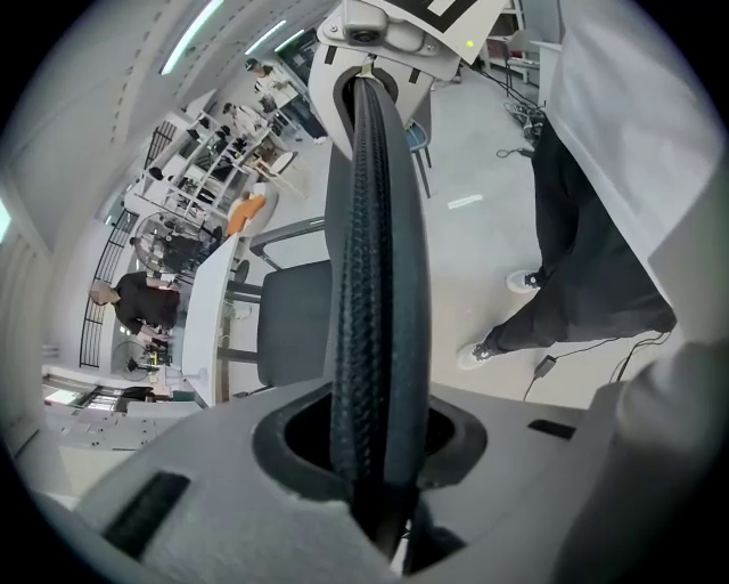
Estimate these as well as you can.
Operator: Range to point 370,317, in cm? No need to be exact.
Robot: 7
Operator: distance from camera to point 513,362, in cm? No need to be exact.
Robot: 64
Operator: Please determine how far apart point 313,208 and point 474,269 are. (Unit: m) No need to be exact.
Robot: 1.58
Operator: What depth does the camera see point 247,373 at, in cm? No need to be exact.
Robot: 151
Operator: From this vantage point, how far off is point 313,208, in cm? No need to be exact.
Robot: 166
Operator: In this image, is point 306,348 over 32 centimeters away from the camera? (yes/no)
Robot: yes
